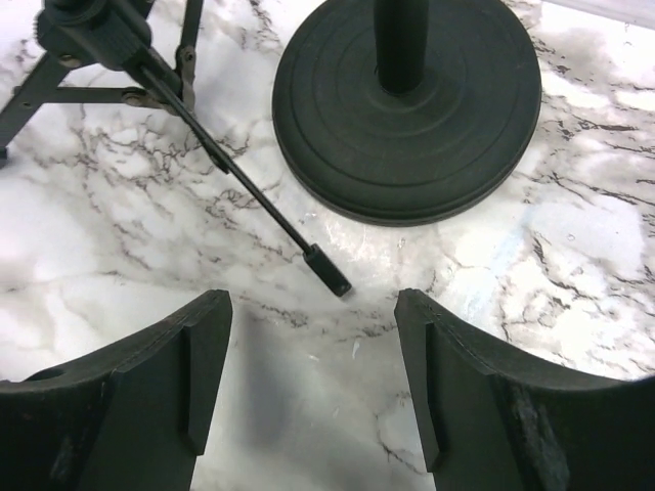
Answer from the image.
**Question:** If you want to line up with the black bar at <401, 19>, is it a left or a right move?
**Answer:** Horizontally, the black bar at <401, 19> is offset from the gripper to the right.

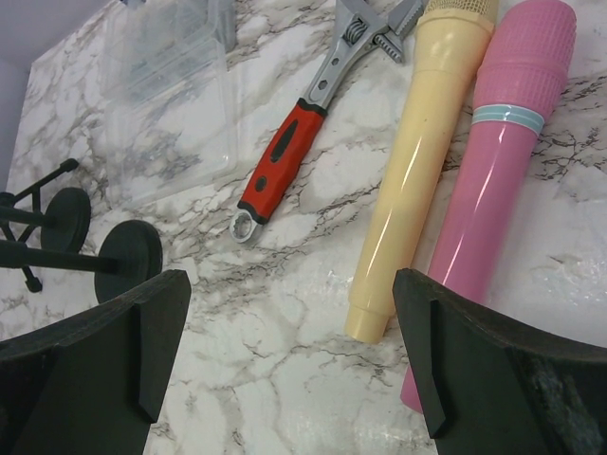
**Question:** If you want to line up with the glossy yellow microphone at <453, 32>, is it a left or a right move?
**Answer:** Horizontally, the glossy yellow microphone at <453, 32> is offset from the gripper to the right.

